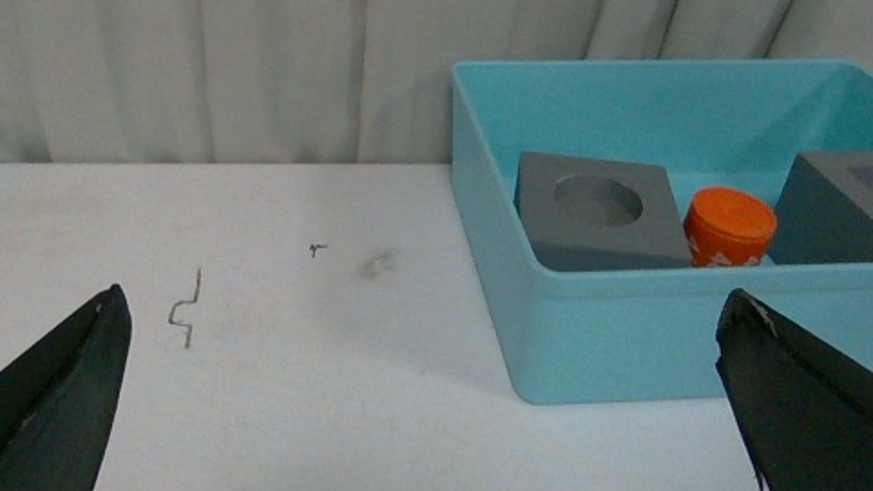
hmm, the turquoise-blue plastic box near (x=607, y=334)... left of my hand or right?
right

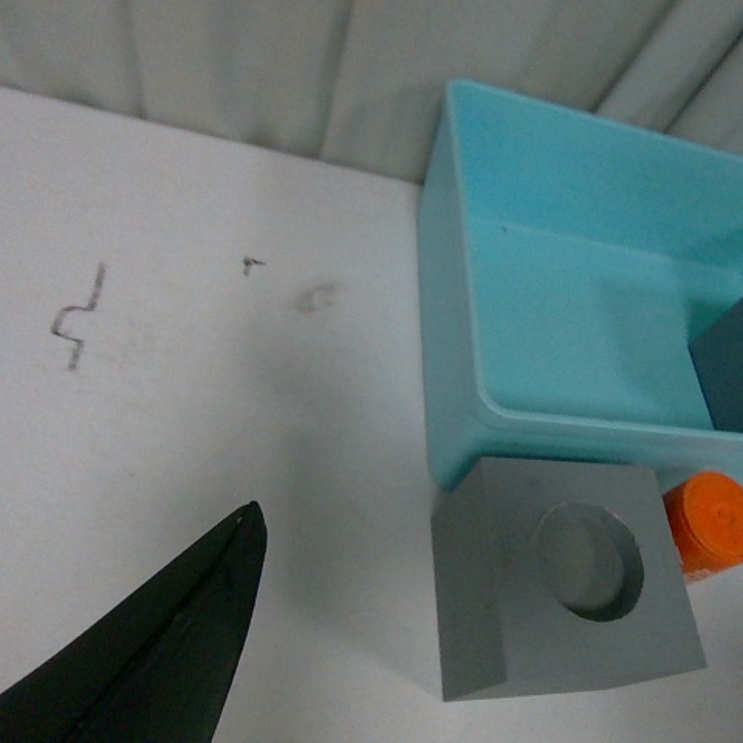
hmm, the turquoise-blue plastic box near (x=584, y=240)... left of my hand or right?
right

